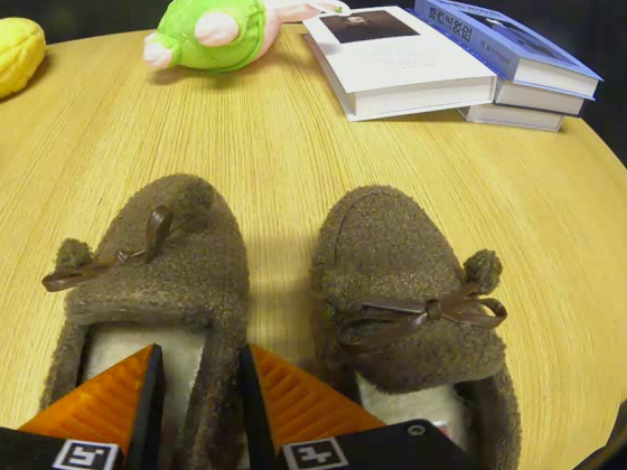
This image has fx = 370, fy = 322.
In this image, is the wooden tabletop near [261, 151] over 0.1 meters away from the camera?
yes

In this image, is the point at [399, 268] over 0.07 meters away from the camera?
yes

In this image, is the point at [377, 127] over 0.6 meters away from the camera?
no

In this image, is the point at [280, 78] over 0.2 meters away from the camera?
yes

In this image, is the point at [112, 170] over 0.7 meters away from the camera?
no

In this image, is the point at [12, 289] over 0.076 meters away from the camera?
yes

